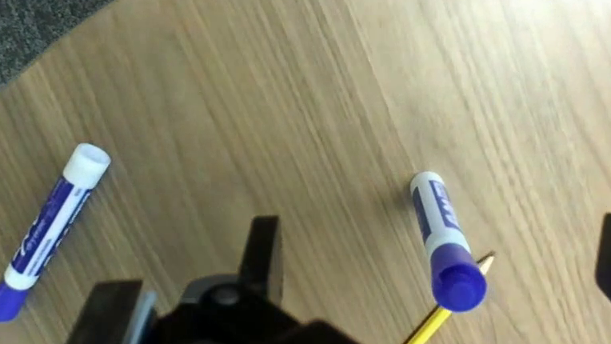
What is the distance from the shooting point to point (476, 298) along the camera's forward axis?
0.206m

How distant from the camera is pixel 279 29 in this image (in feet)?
1.006

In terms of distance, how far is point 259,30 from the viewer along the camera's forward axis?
12.11 inches

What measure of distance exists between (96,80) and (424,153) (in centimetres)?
18.1

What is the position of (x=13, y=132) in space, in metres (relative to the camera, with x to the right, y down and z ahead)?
(-0.161, -0.022, 0.335)

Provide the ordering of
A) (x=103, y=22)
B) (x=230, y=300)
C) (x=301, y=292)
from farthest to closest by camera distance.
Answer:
(x=301, y=292), (x=103, y=22), (x=230, y=300)

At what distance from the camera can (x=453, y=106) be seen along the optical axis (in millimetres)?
307

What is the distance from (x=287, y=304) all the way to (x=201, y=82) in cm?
13.7

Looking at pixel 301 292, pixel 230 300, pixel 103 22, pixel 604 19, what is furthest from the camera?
pixel 301 292

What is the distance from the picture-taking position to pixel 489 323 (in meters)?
0.336

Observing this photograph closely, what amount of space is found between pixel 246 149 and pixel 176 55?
0.061 meters

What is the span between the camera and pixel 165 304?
35.1 centimetres

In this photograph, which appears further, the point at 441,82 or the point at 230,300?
the point at 441,82

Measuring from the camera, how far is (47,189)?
341 millimetres

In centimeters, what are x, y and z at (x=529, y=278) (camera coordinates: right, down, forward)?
(12.8, 6.1, 32.7)

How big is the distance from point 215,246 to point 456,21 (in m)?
0.181

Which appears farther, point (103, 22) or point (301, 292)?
point (301, 292)

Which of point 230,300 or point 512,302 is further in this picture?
point 512,302

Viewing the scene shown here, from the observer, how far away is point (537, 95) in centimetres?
30.1

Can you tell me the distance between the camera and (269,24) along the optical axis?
0.306m

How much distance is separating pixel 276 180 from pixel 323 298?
76mm

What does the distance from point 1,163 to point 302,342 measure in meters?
0.300

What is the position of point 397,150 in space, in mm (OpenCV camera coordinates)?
(50, -12, 316)
